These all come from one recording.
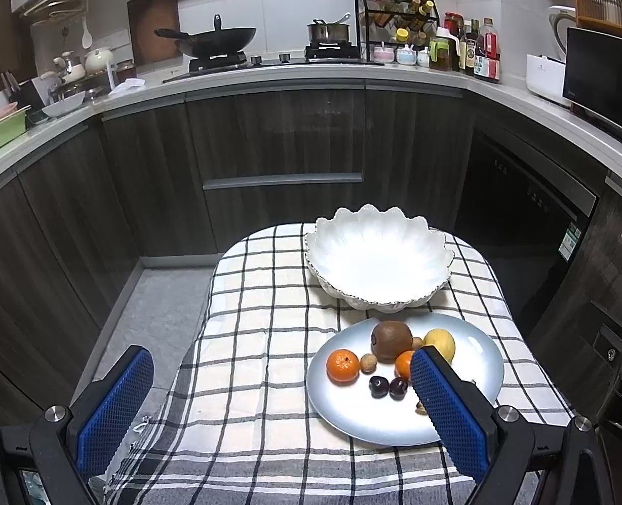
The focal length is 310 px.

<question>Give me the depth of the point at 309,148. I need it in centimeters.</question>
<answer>103.4</answer>
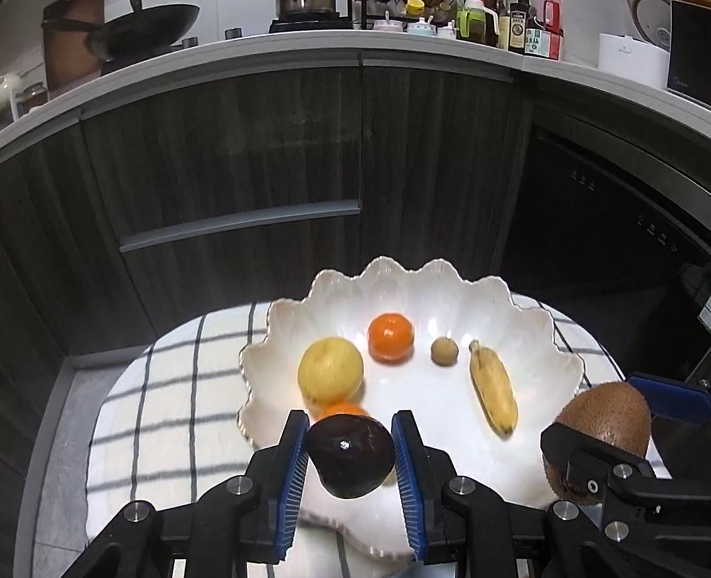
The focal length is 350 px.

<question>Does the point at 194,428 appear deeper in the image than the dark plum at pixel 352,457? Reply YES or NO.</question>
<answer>YES</answer>
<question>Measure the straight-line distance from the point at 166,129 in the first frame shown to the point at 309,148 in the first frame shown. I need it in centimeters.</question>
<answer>51.0</answer>
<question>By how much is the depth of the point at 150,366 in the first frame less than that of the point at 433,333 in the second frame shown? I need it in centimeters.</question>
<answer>26.2</answer>
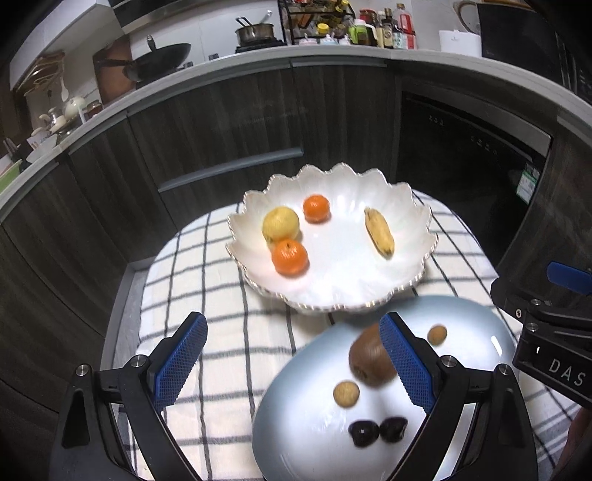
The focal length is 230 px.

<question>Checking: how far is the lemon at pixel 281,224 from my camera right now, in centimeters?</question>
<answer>31.2</answer>
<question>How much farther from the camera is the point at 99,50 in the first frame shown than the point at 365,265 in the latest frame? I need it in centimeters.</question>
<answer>72.8</answer>
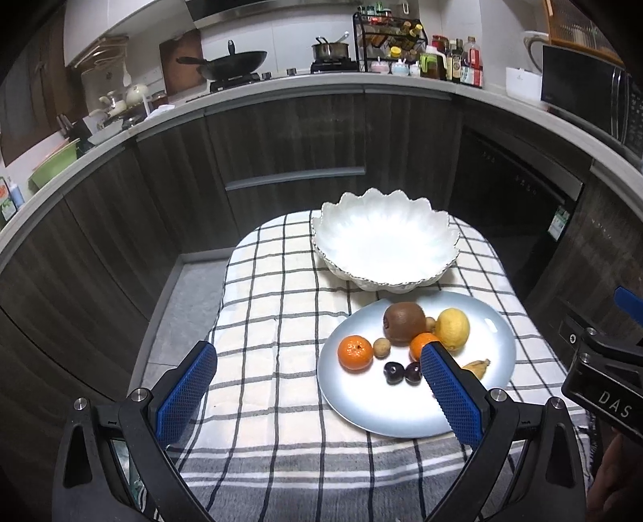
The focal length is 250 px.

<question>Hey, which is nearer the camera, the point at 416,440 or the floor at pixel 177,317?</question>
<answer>point at 416,440</answer>
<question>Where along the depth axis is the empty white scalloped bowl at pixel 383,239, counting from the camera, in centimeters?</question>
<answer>51.2</answer>
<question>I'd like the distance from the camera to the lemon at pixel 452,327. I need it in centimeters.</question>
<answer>29.8</answer>
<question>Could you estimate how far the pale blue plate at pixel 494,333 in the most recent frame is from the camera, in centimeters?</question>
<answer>32.1</answer>
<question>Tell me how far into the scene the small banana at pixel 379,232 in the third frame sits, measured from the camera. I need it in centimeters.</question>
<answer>31.4</answer>
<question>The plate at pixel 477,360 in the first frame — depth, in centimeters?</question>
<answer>43.4</answer>
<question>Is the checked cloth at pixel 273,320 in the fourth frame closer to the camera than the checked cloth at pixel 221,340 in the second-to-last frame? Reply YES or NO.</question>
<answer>NO</answer>
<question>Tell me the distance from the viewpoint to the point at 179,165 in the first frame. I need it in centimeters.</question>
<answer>103.9</answer>
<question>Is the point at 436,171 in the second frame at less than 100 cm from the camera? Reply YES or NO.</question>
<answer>YES</answer>
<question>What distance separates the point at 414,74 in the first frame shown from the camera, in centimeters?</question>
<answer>85.3</answer>
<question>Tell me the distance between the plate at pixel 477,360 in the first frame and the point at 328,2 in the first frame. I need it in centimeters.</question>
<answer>151.5</answer>
